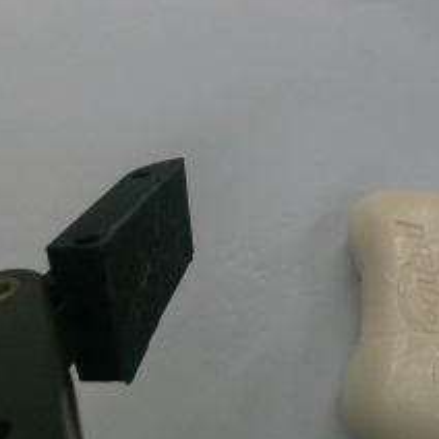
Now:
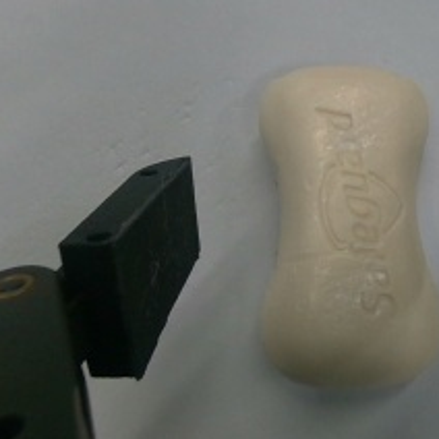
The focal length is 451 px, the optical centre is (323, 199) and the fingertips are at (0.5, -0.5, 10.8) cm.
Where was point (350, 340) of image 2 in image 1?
[424, 406]
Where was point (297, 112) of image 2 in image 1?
[380, 222]
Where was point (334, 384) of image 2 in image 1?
out of view
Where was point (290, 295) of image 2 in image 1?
[373, 364]
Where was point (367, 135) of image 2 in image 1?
[435, 243]
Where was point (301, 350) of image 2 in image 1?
[381, 413]
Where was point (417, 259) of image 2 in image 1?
out of view
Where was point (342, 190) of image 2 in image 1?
[416, 283]
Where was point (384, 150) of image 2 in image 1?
out of view
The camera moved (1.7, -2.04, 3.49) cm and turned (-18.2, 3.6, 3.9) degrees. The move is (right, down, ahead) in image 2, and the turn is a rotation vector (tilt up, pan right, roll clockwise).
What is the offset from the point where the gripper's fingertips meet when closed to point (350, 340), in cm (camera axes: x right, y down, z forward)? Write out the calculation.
Same point in image 1: (424, 406)
Lens distortion: small
Corrected for the turn = (424, 406) rotated by (18.2, -3.6, -3.9) degrees = (395, 243)
Parallax in y = 243 - 340 = -97 px
Pixels from centre = 243 - 199 = 44 px
Depth = (focal length * move down - pixels from centre * move ahead) / parallax = (451 * (-2.04) - 44 * 3.49) / (-97) = (-920.04 - 153.56) / (-97) = -1073.6 / (-97) = 11.1 cm
Right of the camera = (x - centre x) * depth / focal length = (350 - 323) * 11.1 / 451 = 0.7 cm
Down from the camera = (y - centre y) * depth / focal length = (340 - 199) * 11.1 / 451 = 3.5 cm
From the fingertips = (right, down, depth) - fingertips = (0.7, 3.5, 11.1) - (0.5, -0.5, 10.8) = (0.2, 4.0, 0.3) cm
Would the fingertips close on that exact spot? no
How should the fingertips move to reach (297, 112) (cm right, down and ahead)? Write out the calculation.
Same point in image 1: (380, 222)
Lens distortion: small
Corrected for the turn = (380, 222) rotated by (18.2, -3.6, -3.9) degrees = (349, 73)
Parallax in x = 349 - 297 = 52 px
Pixels from centre = 349 - 323 = 26 px
Depth = (focal length * move right - pixels from centre * move ahead) / parallax = (451 * 1.7 - 26 * 3.49) / 52 = (766.7 - 90.74) / 52 = 675.96 / 52 = 13.0 cm
Right of the camera = (x - centre x) * depth / focal length = (297 - 323) * 13.0 / 451 = -0.7 cm
Down from the camera = (y - centre y) * depth / focal length = (112 - 199) * 13.0 / 451 = -2.5 cm
From the fingertips = (right, down, depth) - fingertips = (-0.7, -2.5, 13.0) - (0.5, -0.5, 10.8) = (-1.2, -2.0, 2.2) cm
Would the fingertips close on that exact spot? no
